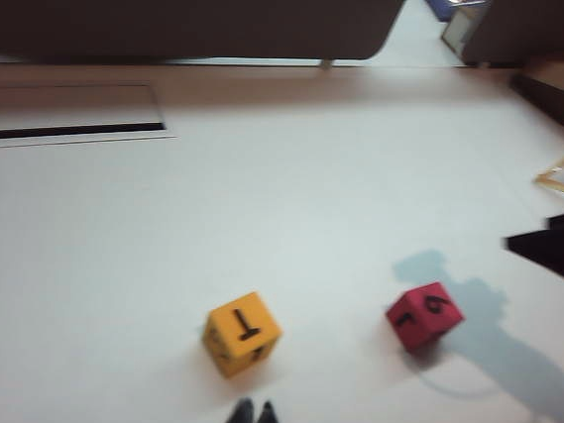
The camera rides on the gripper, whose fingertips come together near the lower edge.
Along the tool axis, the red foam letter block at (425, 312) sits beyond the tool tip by 0.312 m.
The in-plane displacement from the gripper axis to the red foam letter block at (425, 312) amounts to 0.137 m to the right and 0.217 m down.
